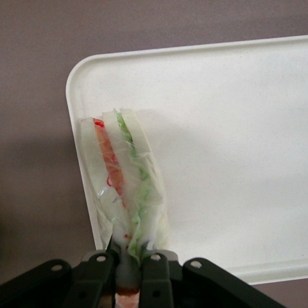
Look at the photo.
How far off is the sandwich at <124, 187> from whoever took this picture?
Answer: It's 14.1 centimetres away.
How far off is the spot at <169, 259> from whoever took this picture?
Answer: It's 12.2 centimetres away.
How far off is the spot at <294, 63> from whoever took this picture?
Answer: It's 23.4 centimetres away.
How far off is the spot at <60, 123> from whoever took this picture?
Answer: It's 24.9 centimetres away.
